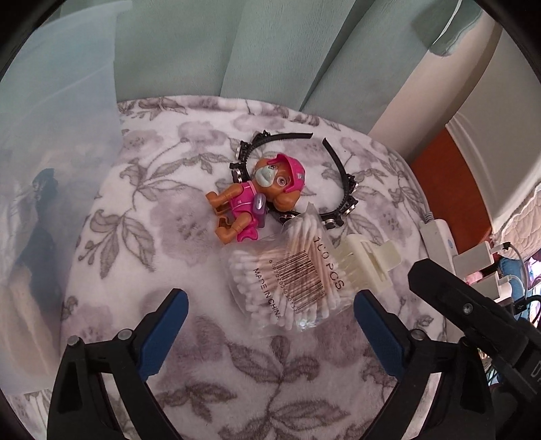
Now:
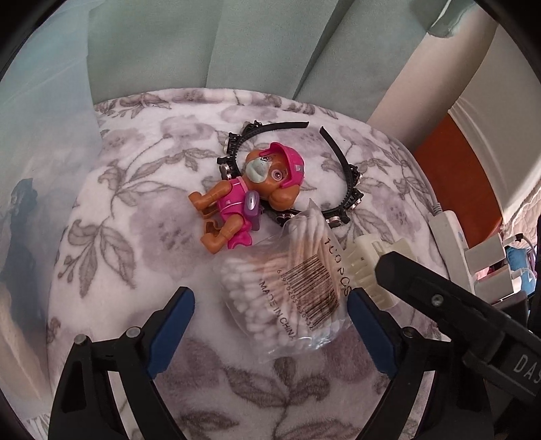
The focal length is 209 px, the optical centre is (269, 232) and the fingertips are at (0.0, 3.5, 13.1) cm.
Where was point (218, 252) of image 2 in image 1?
[229, 243]
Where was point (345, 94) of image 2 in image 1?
[348, 107]
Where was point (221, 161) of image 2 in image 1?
[234, 166]
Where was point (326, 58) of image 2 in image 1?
[331, 74]
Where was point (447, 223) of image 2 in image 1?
[437, 231]
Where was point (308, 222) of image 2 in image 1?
[303, 223]
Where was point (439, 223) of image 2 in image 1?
[429, 231]
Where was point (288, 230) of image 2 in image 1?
[286, 229]
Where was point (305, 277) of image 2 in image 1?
[293, 268]
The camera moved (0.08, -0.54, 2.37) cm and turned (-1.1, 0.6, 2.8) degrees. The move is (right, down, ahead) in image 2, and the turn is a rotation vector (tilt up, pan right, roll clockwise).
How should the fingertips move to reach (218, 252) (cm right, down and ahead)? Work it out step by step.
In image 1: (229, 243)
Lens distortion: small
Corrected for the turn = (229, 243) rotated by (1.1, -0.6, -2.8) degrees = (227, 241)
Parallax in y = 241 − 252 = -11 px
Pixels from centre = 241 − 232 = 9 px
Depth = (focal length × move down − pixels from centre × move ahead) / parallax = (209 × (-0.54) − 9 × 2.37) / (-11) = (-112.86 − 21.33) / (-11) = -134.19 / (-11) = 12.2 cm
Right of the camera = (x − centre x) × depth / focal length = (218 − 269) × 12.2 / 209 = -3.0 cm
Down from the camera = (y − centre y) × depth / focal length = (252 − 232) × 12.2 / 209 = 1.2 cm
From the fingertips = (right, down, depth) − fingertips = (-3.0, 1.2, 12.2) − (0.0, 3.5, 13.1) = (-3.0, -2.3, -0.9) cm
Would closing now pinch that exact spot? no
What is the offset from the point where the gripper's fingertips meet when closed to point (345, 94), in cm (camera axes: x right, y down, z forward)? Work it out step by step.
In image 1: (348, 107)
Lens distortion: too large to triangulate
Estimated depth ≈ 22.0 cm
Right of the camera ≈ 10.1 cm
Down from the camera ≈ -18.5 cm
From the fingertips = (right, down, depth) − fingertips = (10.1, -18.5, 22.0) − (0.0, 3.5, 13.1) = (10.1, -22.0, 8.9) cm
Would closing now pinch that exact spot? no
